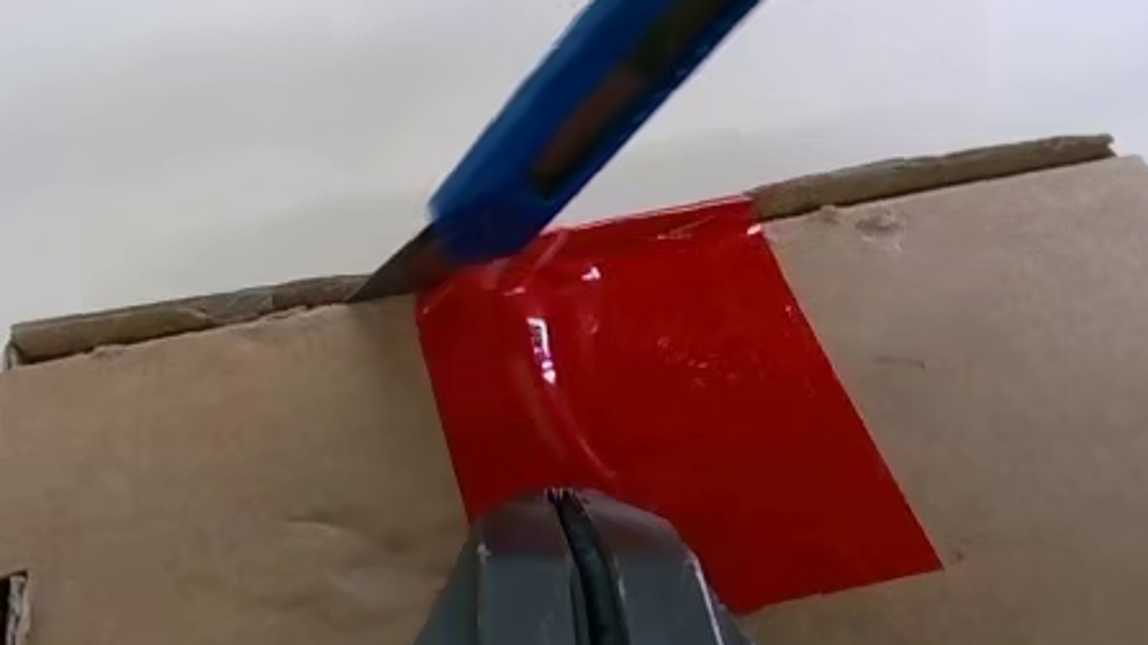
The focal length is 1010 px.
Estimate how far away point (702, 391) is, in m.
0.112
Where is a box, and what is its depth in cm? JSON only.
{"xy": [314, 618], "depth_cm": 9.7}
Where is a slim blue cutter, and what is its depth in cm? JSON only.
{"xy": [635, 34], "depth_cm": 10.3}
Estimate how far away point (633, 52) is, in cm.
10.5
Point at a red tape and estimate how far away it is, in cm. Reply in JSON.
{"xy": [671, 397], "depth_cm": 11.1}
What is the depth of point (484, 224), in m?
0.116
